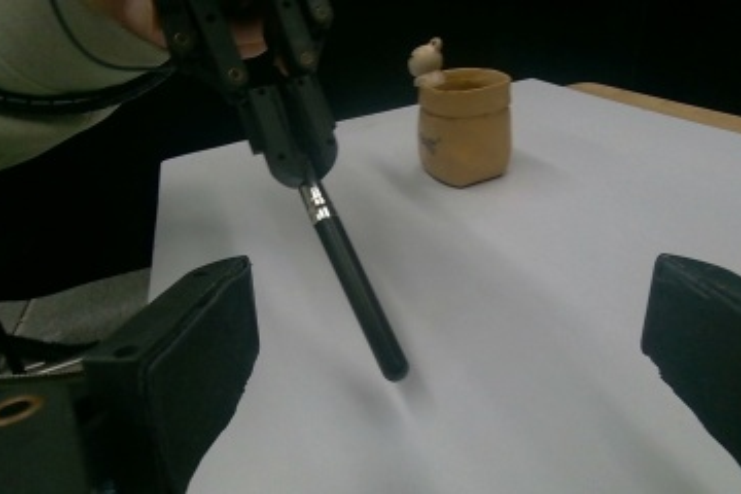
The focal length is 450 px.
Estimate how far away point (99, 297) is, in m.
1.613
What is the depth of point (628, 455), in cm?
16.6
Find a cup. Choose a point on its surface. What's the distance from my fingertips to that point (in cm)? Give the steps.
Where the fingertips would meet: pixel (444, 281), depth ≈ 11.2 cm
Cup: pixel (466, 136), depth ≈ 34.4 cm
Forward = object depth − fingertip depth = 34.4 − 11.2 = 23.2 cm
Right of the fingertips ≈ 3.6 cm
Down from the fingertips ≈ -9.4 cm
Straight-line distance = √(forward² + right² + down²) = √(23.2² + 3.6² + (-9.4)²) = 25.3 cm
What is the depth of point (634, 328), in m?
0.218
